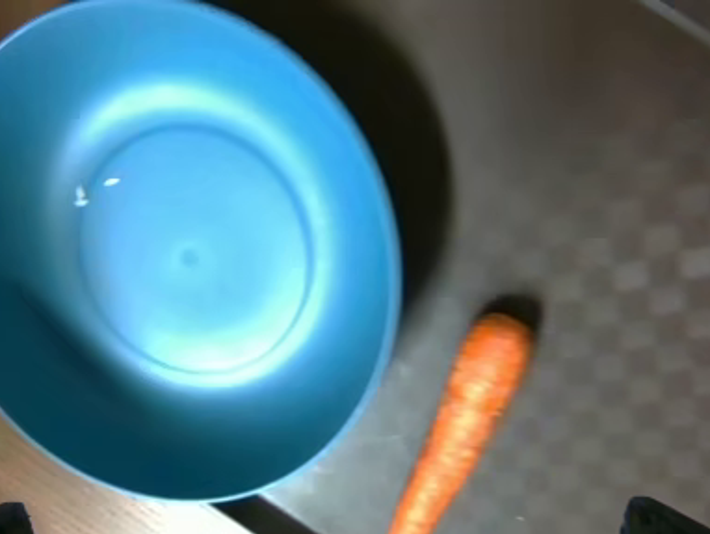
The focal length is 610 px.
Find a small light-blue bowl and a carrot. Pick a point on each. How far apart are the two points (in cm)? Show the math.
Small light-blue bowl: pixel (166, 257), depth: about 28.3 cm
Carrot: pixel (497, 345), depth: about 23.9 cm
Offset across the image: about 14.7 cm
Depth offset = 28.3 - 23.9 = 4.4 cm
Total distance = sqrt(offset across the image^2 + depth offset^2) = sqrt(14.7^2 + 4.4^2) = 15.3 cm
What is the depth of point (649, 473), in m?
0.266
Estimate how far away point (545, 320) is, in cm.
25.7
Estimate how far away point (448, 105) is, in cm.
24.0
